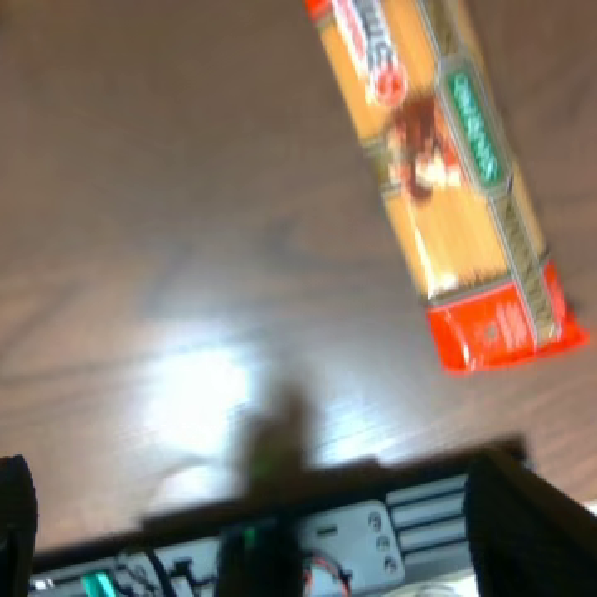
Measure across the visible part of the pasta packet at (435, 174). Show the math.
Physical size: about 7.6 cm
Edge pixels: (381, 196), (510, 146)
Apparent size = sqrt((510 - 381)^2 + (196 - 146)^2) = 138 px
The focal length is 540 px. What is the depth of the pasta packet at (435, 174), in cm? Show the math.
Distance = focal length * physical size / apparent size = 540 * 7.6 / 138 = 29.7 cm
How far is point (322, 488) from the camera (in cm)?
40.4
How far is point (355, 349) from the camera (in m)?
0.375
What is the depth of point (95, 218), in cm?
36.8
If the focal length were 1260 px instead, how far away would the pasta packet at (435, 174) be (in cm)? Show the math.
Distance = focal length * physical size / apparent size = 1260 * 7.6 / 138 = 69.4 cm
